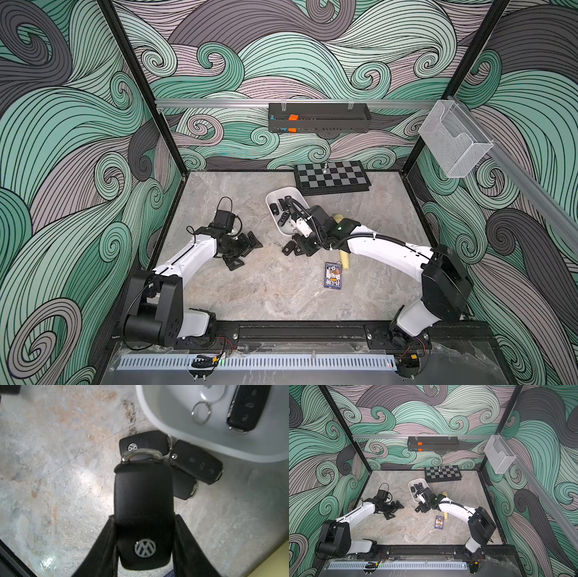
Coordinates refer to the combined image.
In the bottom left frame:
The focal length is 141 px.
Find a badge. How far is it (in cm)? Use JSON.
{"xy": [145, 549], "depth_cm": 7.6}
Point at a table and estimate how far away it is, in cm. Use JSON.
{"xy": [48, 447], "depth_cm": 21.2}
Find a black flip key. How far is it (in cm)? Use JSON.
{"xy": [250, 400], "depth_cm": 16.7}
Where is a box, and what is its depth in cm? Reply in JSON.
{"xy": [168, 404], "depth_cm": 19.1}
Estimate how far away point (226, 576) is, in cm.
18.4
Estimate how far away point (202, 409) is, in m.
0.186
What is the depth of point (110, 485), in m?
0.202
